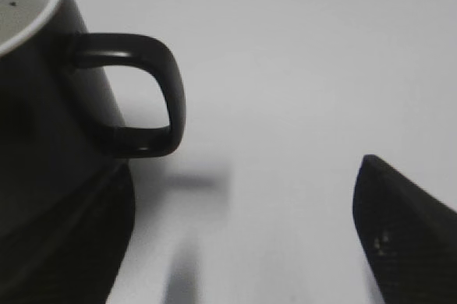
### In image terms, is the mug at [36, 107] left of the end effector? Reply YES or NO.
YES

